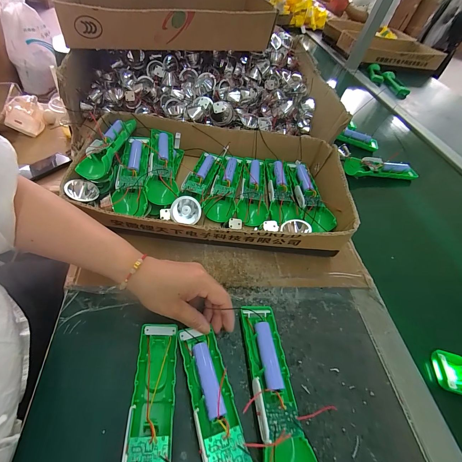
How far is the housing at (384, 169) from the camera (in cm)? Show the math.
Endpoints: (342, 167), (415, 172)
Physical size ≈ 15.9 cm
Apparent size = √((415 - 342)² + (172 - 167)²) = 73 px
Focal length ≈ 250 px
Depth = focal length × physical size / apparent size = 250 × 15.9 / 73 = 54.5 cm
